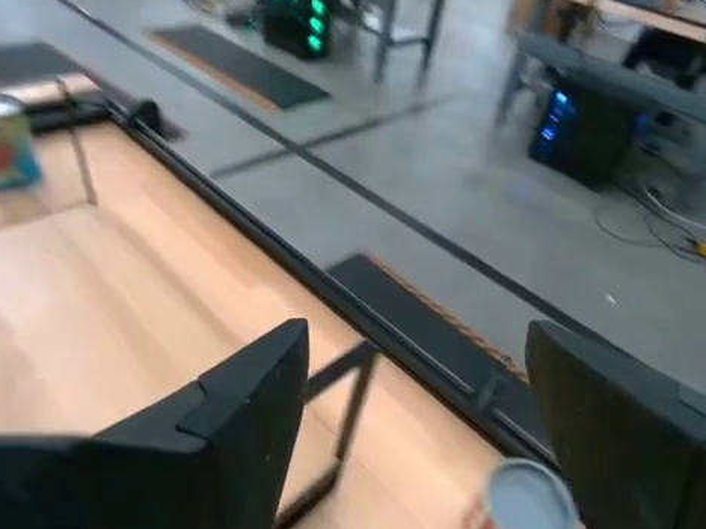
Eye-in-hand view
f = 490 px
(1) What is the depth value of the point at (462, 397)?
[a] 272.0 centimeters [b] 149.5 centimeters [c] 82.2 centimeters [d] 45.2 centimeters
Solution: [d] 45.2 centimeters
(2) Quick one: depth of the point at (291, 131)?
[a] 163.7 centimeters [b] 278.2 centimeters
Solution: [b] 278.2 centimeters
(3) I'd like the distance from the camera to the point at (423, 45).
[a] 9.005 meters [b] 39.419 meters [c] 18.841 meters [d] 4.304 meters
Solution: [d] 4.304 meters
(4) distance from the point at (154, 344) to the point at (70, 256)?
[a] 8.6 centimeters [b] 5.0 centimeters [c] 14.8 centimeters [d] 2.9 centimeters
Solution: [c] 14.8 centimeters
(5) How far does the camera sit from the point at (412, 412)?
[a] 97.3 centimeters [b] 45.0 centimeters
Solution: [b] 45.0 centimeters
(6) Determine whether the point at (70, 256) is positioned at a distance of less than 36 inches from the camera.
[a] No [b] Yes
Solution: [b] Yes
